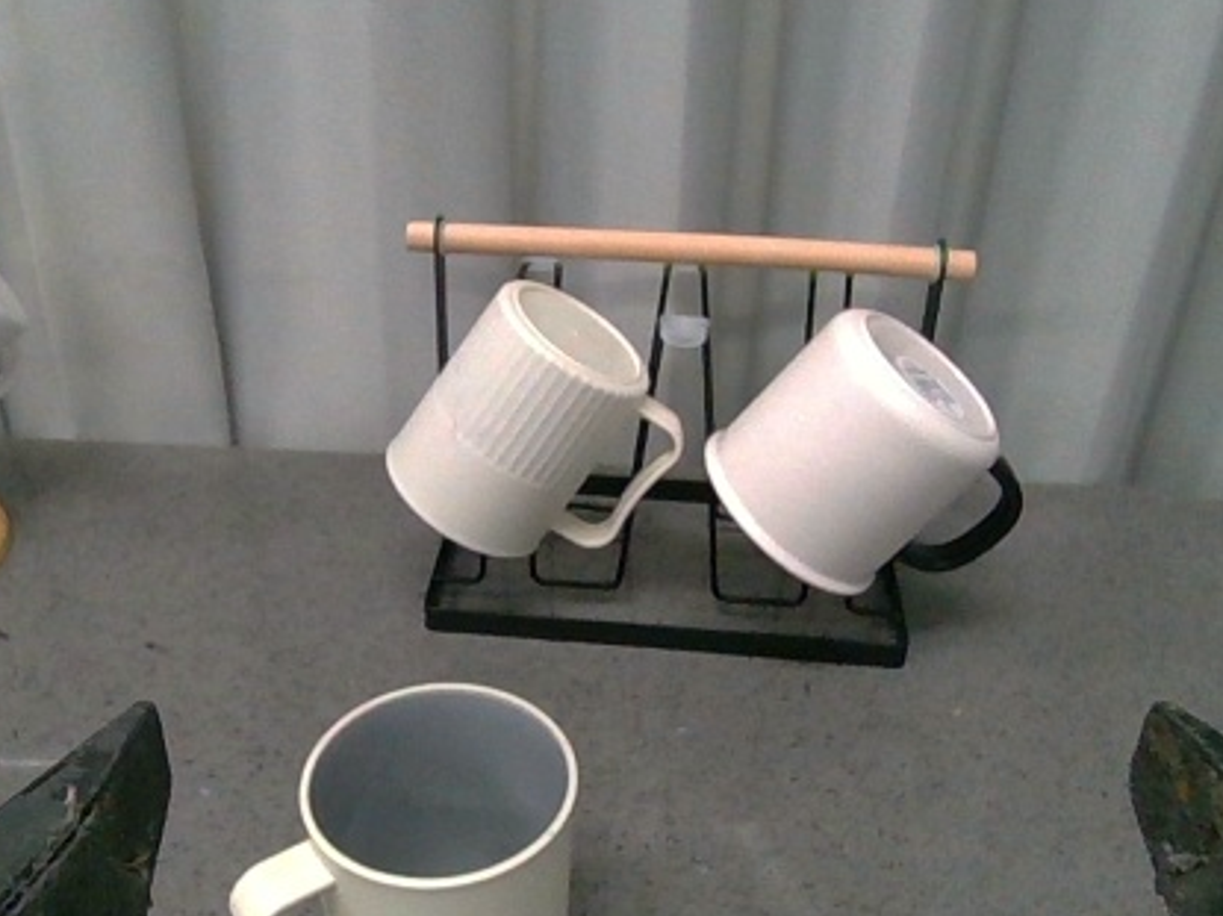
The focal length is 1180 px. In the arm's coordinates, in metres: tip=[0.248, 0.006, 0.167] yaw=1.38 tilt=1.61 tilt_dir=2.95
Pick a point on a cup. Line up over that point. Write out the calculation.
Cup: at (440, 787)
Spot straight below the gripper: below the picture
Gap right in the picture ≈ -0.047 m
Gap up in the picture ≈ 0.231 m
Picture right, in the arm's axes = (cos(yaw), sin(yaw)) = (cos(1.38), sin(1.38)) = (0.190, 0.982)
Picture up, in the arm's axes = (-sin(yaw), cos(yaw)) = (-0.982, 0.190)
Move = gap right * picture right + gap up * picture up = -0.047 * (0.190, 0.982) + 0.231 * (-0.982, 0.190) = (-0.236, -0.002) m
Target = tip + move = (0.248, 0.006) + (-0.236, -0.002) = (0.012, 0.004) m
Length of the move = sqrt((-0.236)^2 + (-0.002)^2) = 0.236 m
Lined up before moving (within 0.02 m)? 0.236 >= 0.02, so no
